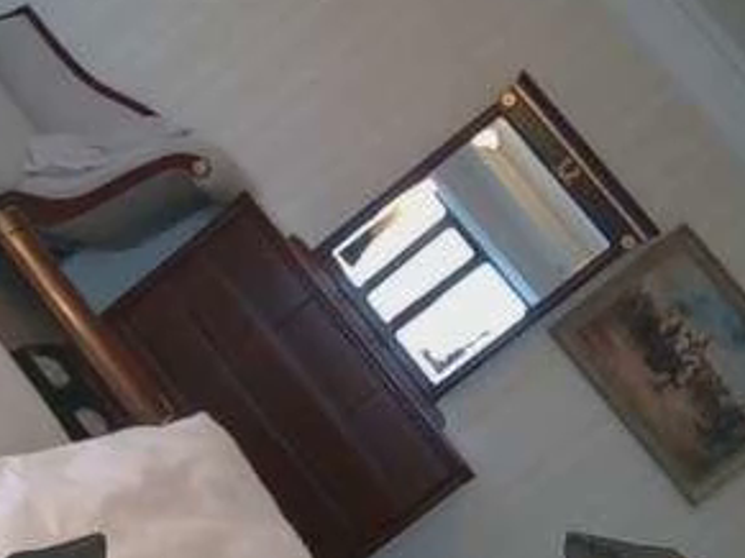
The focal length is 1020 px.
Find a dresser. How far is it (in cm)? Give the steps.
Location: (241, 328)
Edges: (180, 250), (399, 528)
Size in the image = √((399 − 180)² + (528 − 250)²) = 354 px
Real size ≈ 112.8 cm
Distance from the camera = focal length × real size / size in the image = 1020 × 112.8 / 354 = 325.0 cm
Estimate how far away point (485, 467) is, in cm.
361.0
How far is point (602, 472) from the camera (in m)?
3.57
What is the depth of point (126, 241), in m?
3.50
